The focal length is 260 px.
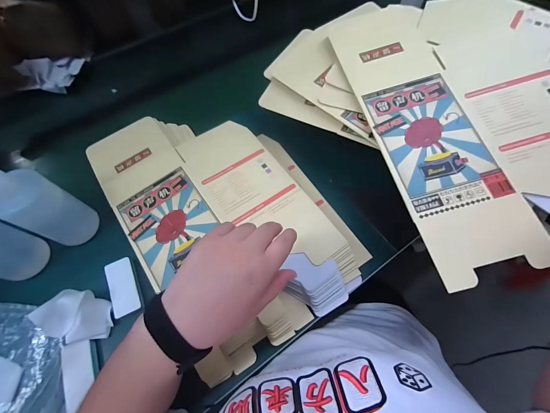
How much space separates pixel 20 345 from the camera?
0.379 metres

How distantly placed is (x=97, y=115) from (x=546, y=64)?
87.1 centimetres

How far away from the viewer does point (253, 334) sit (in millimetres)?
385

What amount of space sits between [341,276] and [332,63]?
0.370 m

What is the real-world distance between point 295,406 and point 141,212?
0.360 metres

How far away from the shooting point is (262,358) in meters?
0.391

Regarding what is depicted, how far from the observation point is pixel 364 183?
509mm

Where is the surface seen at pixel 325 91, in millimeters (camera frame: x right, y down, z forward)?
(88, -202, 458)

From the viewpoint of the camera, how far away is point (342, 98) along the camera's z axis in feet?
1.462

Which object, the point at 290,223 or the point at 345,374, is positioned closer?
the point at 345,374

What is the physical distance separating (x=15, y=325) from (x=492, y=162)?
0.741m

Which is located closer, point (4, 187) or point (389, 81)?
point (4, 187)

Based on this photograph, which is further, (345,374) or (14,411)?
(14,411)

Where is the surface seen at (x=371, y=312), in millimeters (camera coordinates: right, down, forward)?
(194, 211, 523)

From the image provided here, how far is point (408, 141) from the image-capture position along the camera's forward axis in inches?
15.22

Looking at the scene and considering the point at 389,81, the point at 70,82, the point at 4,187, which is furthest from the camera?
the point at 70,82

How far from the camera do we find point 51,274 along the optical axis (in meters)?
0.461

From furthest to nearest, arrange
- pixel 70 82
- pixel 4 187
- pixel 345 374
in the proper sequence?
pixel 70 82 → pixel 4 187 → pixel 345 374

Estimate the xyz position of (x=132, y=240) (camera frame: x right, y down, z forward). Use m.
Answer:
(-0.230, 0.055, 0.421)

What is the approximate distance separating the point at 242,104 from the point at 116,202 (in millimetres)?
358

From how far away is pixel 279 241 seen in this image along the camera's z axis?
25.9cm

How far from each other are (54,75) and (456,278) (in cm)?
90.4

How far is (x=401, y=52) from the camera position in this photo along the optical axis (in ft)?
1.447
